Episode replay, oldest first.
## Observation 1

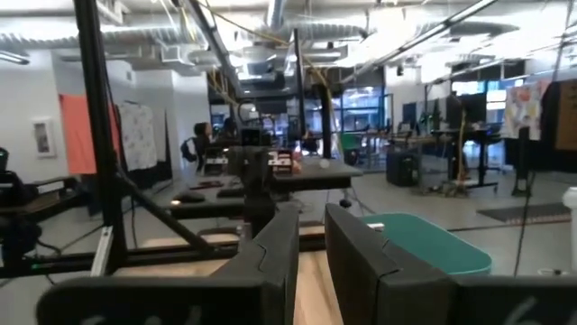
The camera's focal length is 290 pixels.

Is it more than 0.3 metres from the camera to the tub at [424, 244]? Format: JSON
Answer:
{"value": true}
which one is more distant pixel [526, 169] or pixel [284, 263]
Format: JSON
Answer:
{"value": "pixel [526, 169]"}
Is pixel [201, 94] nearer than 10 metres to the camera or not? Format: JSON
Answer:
{"value": true}
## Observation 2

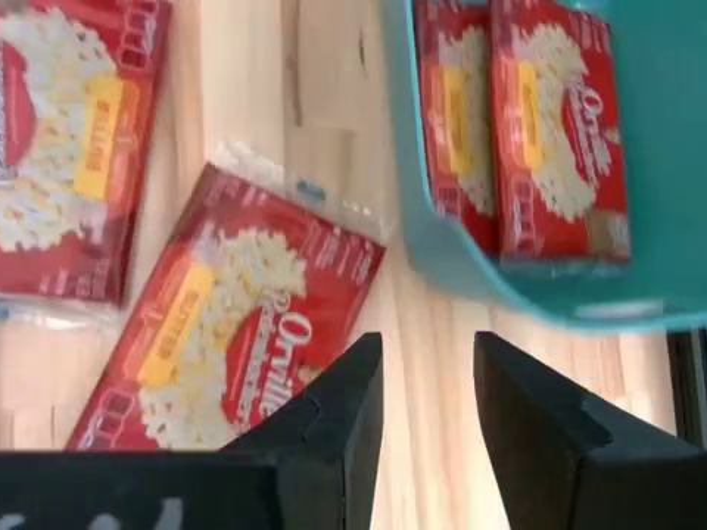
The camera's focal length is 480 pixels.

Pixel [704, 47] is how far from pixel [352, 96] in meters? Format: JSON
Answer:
{"value_m": 0.20}
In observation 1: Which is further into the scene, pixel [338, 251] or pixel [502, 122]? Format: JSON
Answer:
{"value": "pixel [502, 122]"}
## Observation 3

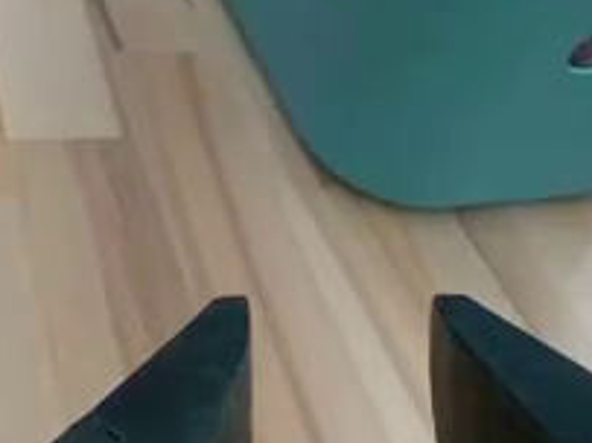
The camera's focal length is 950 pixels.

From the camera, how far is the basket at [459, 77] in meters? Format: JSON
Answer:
{"value_m": 0.30}
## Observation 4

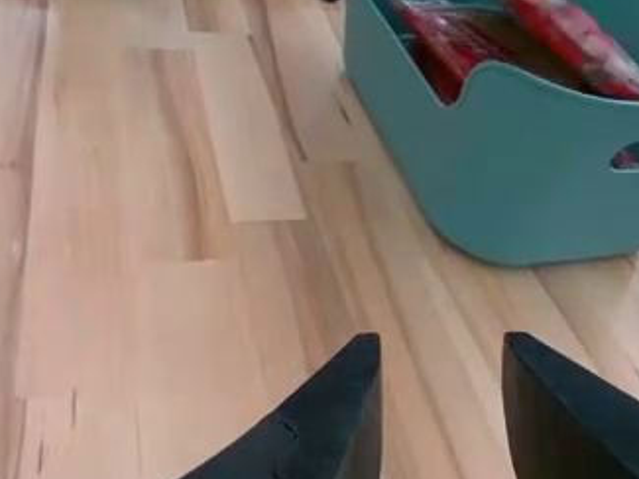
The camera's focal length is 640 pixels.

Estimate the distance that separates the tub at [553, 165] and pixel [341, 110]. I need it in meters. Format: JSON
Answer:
{"value_m": 0.19}
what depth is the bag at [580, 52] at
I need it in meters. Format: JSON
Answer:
{"value_m": 0.32}
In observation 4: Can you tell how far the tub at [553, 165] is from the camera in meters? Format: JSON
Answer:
{"value_m": 0.28}
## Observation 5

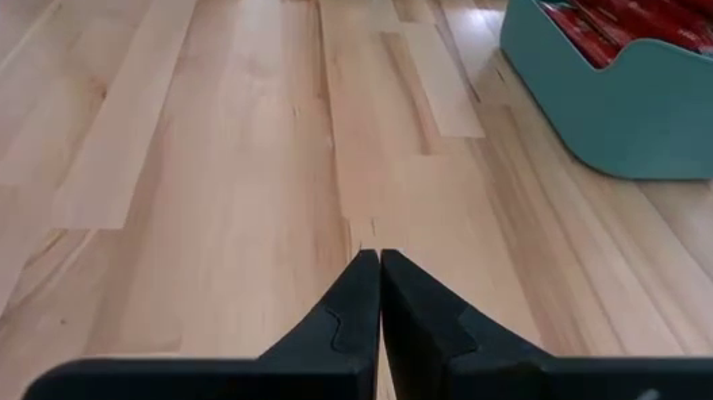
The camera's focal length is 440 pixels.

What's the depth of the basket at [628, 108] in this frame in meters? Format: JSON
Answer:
{"value_m": 0.32}
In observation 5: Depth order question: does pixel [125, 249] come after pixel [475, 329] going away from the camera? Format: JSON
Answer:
{"value": true}
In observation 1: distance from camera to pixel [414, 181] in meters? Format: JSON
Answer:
{"value_m": 4.43}
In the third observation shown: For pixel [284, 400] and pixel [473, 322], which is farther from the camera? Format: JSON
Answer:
{"value": "pixel [284, 400]"}
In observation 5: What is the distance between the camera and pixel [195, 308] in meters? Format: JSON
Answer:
{"value_m": 0.24}
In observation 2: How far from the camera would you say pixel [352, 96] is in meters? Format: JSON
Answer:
{"value_m": 0.28}
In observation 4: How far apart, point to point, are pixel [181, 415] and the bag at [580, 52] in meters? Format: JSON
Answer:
{"value_m": 0.26}
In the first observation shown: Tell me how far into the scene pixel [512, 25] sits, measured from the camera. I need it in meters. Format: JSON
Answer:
{"value_m": 4.01}
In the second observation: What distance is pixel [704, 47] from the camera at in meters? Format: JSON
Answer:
{"value_m": 0.25}
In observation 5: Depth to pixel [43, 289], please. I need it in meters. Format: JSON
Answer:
{"value_m": 0.23}
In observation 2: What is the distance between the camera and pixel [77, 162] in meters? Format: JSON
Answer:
{"value_m": 0.23}
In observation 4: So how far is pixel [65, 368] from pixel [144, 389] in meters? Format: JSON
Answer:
{"value_m": 0.03}
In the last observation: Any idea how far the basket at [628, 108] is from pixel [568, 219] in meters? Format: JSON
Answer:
{"value_m": 0.09}
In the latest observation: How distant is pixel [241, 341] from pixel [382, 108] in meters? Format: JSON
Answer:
{"value_m": 0.24}
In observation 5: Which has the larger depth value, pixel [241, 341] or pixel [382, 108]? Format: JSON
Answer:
{"value": "pixel [382, 108]"}
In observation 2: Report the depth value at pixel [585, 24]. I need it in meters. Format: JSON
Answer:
{"value_m": 0.29}
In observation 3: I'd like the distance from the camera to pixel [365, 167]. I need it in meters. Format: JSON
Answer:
{"value_m": 0.34}
